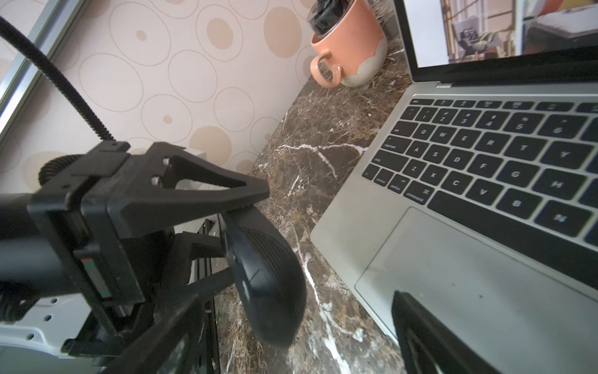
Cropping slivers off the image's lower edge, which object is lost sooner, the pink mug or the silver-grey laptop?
The silver-grey laptop.
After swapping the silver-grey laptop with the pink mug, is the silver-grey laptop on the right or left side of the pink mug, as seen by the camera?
Left.
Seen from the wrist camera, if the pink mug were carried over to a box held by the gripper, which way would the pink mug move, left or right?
Left.
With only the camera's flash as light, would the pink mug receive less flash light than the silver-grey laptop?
Yes.
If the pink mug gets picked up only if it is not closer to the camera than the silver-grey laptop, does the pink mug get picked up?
Yes.
